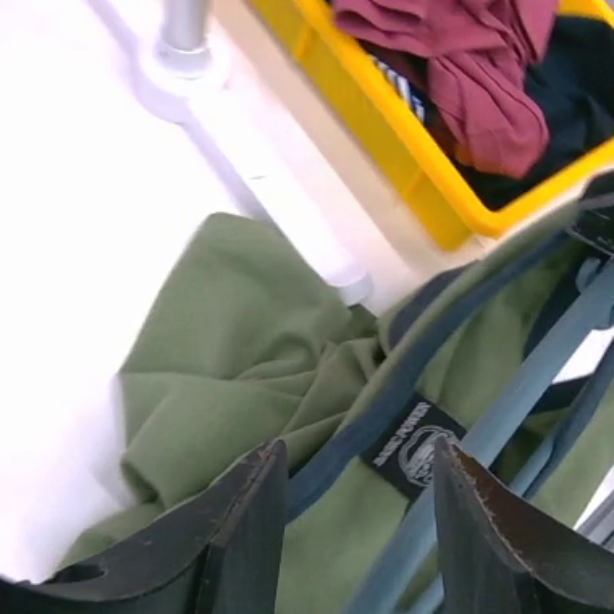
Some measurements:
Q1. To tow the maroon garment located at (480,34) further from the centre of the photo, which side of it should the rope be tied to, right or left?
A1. Right.

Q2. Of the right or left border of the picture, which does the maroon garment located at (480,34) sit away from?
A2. Left.

